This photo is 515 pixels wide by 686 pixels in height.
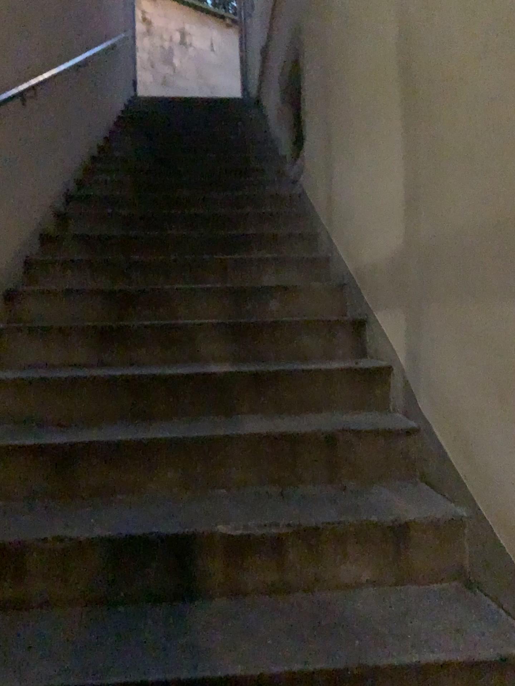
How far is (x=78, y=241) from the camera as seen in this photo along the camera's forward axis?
11.4ft

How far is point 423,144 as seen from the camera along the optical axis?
179cm

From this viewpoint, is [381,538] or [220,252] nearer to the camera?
[381,538]

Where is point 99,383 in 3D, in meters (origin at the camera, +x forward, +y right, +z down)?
(2.12, -0.58, 0.18)

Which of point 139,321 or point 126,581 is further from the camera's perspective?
point 139,321

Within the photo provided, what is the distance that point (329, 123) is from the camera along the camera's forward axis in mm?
3111

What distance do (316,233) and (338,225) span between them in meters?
0.59

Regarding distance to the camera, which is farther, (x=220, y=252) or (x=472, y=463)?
(x=220, y=252)

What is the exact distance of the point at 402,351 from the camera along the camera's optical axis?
2.03 metres

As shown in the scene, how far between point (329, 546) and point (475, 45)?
1318 mm

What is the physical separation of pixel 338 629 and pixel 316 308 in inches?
63.1

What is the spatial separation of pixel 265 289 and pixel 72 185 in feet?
6.96

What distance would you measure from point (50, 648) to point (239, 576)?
0.47m

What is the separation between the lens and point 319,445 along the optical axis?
1834mm

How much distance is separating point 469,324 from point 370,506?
58 cm

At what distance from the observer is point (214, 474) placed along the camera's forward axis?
1.78 m

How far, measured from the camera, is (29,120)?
2998mm

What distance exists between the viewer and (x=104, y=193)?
13.9ft

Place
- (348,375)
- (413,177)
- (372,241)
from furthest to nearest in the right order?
(372,241), (348,375), (413,177)

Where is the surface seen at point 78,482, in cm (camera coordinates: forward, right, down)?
(175, -55, 45)

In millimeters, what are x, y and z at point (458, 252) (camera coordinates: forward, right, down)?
(1553, 548, -227)

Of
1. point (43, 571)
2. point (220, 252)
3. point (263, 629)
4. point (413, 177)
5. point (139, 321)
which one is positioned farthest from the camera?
point (220, 252)

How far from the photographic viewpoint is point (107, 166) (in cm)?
477
